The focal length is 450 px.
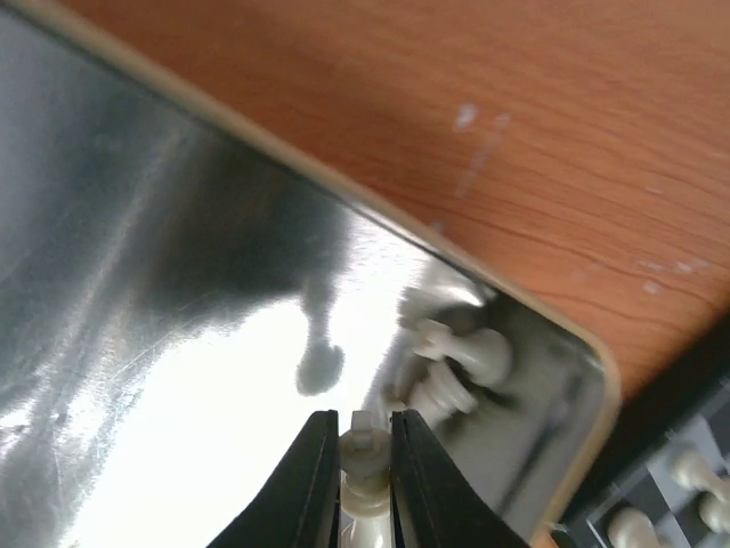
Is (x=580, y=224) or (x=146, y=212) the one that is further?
(x=580, y=224)

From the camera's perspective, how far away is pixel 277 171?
0.121 m

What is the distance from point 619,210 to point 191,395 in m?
0.158

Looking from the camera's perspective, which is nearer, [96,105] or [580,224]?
[96,105]

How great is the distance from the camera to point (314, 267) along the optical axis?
130mm

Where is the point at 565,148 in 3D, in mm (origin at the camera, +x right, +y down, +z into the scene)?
(68, -42, 148)

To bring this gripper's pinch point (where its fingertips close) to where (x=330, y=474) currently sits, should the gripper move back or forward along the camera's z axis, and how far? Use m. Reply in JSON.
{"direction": "back", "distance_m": 0.021}

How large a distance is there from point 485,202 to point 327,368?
73 millimetres

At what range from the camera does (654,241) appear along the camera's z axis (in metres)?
0.169

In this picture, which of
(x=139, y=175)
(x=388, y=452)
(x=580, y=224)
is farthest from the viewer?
(x=580, y=224)

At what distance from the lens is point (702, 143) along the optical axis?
0.165 meters

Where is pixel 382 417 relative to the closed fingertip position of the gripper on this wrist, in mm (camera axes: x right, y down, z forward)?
(6, 13, 54)

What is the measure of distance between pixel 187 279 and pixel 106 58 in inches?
2.21

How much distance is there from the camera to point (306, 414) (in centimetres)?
14.1

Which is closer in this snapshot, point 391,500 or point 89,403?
point 391,500

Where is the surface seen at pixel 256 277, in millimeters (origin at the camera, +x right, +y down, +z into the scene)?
(-30, 1, 126)

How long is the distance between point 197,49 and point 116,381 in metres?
0.090

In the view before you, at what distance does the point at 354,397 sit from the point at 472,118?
0.311 ft

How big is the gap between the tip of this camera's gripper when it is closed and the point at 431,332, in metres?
0.056

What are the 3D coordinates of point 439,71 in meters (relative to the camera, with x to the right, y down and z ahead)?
(0.023, -0.059, 0.129)

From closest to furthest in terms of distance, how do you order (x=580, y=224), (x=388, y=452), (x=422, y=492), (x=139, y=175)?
(x=422, y=492), (x=388, y=452), (x=139, y=175), (x=580, y=224)

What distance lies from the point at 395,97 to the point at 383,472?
9.8cm

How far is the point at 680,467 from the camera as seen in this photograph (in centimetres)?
17.7

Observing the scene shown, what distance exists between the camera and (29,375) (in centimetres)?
11.5

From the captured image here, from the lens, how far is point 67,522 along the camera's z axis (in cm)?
12.8

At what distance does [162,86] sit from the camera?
0.109 meters

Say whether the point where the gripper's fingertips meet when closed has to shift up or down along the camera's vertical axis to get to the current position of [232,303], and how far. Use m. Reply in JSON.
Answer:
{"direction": "up", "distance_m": 0.027}
